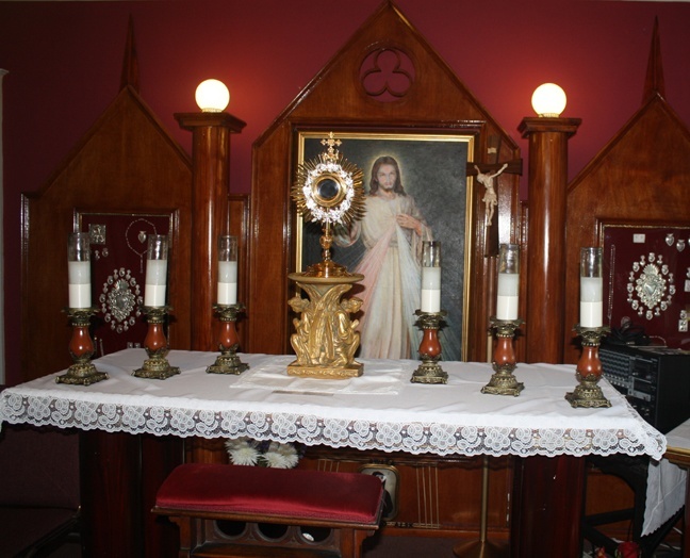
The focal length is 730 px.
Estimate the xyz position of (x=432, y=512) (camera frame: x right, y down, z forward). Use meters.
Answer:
(0.54, 1.42, 4.44)

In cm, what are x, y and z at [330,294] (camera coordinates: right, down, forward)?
(-6, 7, 323)

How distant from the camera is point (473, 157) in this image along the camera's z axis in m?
4.43

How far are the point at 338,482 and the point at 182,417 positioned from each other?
66 centimetres

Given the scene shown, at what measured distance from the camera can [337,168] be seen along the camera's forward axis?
3.25m

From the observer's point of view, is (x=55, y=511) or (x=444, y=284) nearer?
(x=55, y=511)

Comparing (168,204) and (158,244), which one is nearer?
(158,244)

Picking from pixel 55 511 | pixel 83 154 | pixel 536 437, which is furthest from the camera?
pixel 83 154

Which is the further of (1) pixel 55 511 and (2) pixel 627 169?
(2) pixel 627 169

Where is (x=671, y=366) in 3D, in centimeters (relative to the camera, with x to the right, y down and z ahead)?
(160, 43, 357)

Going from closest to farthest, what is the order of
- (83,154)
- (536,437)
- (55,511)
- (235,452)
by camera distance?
(536,437) → (55,511) → (235,452) → (83,154)

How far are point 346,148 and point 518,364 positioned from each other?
176cm

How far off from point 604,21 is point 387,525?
3.44 m

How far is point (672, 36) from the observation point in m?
4.63

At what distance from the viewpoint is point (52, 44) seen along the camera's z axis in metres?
4.97

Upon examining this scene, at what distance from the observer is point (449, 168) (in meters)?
4.47

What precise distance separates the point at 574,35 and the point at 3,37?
12.5 ft

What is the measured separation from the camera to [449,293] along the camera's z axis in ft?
14.8

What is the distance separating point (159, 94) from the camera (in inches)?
193

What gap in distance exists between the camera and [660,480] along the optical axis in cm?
354

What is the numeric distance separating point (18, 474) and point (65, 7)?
3242 mm

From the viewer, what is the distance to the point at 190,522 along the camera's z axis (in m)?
2.81

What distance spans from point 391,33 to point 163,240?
213 cm
